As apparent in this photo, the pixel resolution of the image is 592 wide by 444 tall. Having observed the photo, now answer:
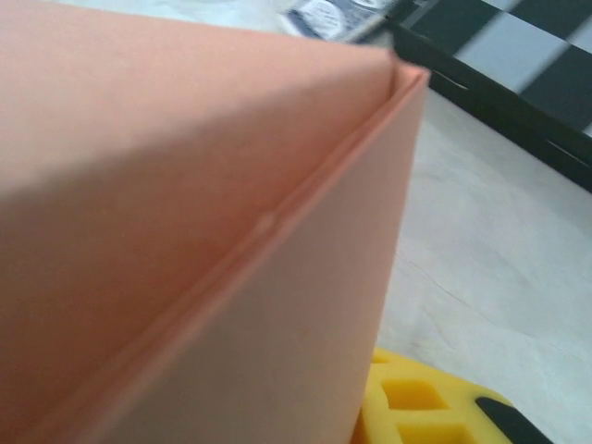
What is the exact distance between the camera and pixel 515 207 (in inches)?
8.49

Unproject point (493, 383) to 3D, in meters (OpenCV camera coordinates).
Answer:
(0.108, 0.086, 0.193)

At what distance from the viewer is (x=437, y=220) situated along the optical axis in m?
0.226

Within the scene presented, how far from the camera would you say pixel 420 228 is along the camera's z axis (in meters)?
0.227

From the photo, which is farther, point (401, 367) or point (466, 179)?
point (466, 179)

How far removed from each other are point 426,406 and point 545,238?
18.6 centimetres

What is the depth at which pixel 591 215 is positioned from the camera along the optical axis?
0.667 ft

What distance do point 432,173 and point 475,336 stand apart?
10.2 cm

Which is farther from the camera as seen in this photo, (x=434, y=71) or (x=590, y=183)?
(x=434, y=71)

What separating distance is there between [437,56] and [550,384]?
0.194 meters

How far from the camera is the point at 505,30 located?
0.208 metres

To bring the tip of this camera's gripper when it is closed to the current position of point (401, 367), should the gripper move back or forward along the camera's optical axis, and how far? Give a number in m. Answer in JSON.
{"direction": "back", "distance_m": 0.019}

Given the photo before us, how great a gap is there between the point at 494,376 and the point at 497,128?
5.83 inches

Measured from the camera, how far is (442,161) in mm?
236

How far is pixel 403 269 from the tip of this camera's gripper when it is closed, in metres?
0.147

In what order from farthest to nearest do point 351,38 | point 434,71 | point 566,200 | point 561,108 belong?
point 351,38 → point 434,71 → point 566,200 → point 561,108

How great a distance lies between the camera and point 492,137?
232 millimetres

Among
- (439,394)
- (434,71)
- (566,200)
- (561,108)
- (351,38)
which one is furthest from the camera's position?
(351,38)

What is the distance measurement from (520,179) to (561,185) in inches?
0.86

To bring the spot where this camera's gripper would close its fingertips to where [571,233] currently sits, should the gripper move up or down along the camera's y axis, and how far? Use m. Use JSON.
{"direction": "up", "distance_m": 0.029}

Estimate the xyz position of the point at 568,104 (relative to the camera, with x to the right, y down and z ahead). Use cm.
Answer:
(14.3, -6.2, 18.6)

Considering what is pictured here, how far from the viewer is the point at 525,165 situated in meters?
0.221

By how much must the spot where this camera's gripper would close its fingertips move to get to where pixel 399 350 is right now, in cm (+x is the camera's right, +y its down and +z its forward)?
(6.1, 3.9, 11.7)

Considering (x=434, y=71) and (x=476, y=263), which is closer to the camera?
(x=476, y=263)

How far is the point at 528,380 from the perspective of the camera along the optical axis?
0.189 m

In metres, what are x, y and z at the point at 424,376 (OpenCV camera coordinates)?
(0.026, 0.030, 0.070)

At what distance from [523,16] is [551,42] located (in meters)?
0.024
